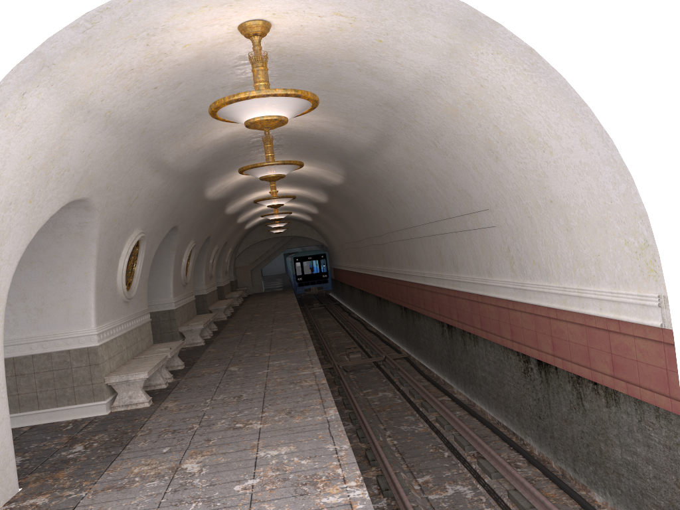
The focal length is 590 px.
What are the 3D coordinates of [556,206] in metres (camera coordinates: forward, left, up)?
(5.81, -2.14, 0.48)

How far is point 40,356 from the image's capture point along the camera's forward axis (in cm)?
820

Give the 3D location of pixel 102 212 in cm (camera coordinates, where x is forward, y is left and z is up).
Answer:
(769, 310, 56)

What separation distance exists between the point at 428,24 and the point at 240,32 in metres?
1.71

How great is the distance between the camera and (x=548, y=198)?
590cm

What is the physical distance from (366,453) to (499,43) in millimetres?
5735

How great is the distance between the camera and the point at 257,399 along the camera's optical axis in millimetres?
8052

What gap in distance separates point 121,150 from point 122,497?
3860mm

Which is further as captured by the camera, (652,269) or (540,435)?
(540,435)

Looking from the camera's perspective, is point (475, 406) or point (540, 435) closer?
point (540, 435)

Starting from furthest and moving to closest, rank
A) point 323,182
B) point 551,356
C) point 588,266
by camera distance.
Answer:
point 323,182 > point 551,356 > point 588,266

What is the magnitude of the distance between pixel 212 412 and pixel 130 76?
4317mm

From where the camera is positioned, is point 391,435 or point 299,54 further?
point 391,435

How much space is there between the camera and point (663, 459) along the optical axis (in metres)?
5.00

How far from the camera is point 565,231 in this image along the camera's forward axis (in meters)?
5.83

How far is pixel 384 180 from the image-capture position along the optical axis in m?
11.3

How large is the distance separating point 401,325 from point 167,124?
10.1m

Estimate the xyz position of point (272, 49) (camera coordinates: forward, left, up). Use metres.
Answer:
(6.03, 0.69, 2.10)

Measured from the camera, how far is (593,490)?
6299 mm

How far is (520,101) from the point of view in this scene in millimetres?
5173

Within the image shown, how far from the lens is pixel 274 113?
5.19 m

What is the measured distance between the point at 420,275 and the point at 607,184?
772cm

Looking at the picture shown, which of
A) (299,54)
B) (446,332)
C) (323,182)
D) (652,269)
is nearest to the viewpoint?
(652,269)
